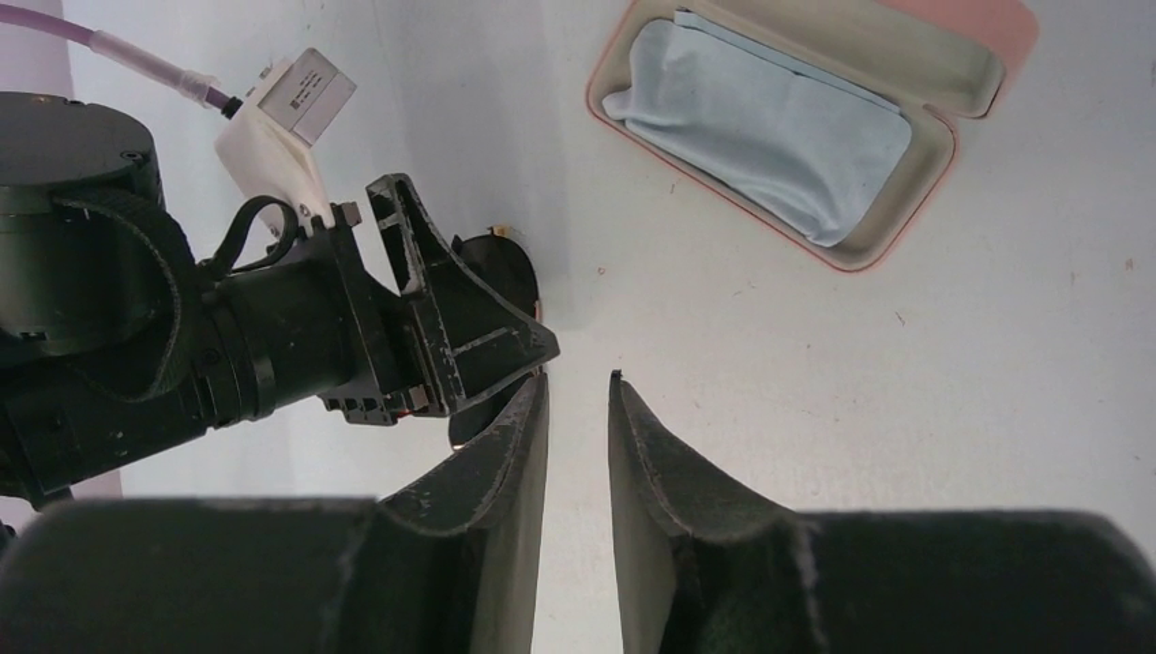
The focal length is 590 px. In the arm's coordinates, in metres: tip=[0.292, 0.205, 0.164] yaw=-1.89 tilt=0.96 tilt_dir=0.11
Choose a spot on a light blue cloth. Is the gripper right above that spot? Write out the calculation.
Light blue cloth: pixel (796, 142)
Where the gripper would land: (741, 348)
Error right in the picture ~ 0.026 m
Error up in the picture ~ 0.092 m
Picture right, in the arm's axes = (cos(yaw), sin(yaw)) = (cos(-1.89), sin(-1.89)) = (-0.314, -0.949)
Picture up, in the arm's axes = (-sin(yaw), cos(yaw)) = (0.949, -0.314)
Move = error right * picture right + error up * picture up = 0.026 * (-0.314, -0.949) + 0.092 * (0.949, -0.314) = (0.079, -0.054) m
New position = tip + move = (0.292, 0.205) + (0.079, -0.054) = (0.371, 0.151) m
Distance to move = sqrt(0.079**2 + (-0.054)**2) = 0.096 m
Lined up (within 0.02 m)? 0.096 >= 0.02, so no
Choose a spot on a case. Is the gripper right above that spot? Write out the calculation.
Case: pixel (933, 53)
Where the gripper would land: (741, 348)
Error right in the picture ~ 0.077 m
Error up in the picture ~ 0.104 m
Picture right, in the arm's axes = (cos(yaw), sin(yaw)) = (cos(-1.89), sin(-1.89)) = (-0.314, -0.949)
Picture up, in the arm's axes = (-sin(yaw), cos(yaw)) = (0.949, -0.314)
Move = error right * picture right + error up * picture up = 0.077 * (-0.314, -0.949) + 0.104 * (0.949, -0.314) = (0.075, -0.106) m
New position = tip + move = (0.292, 0.205) + (0.075, -0.106) = (0.367, 0.099) m
Distance to move = sqrt(0.075**2 + (-0.106)**2) = 0.130 m
Lined up (within 0.02 m)? 0.130 >= 0.02, so no
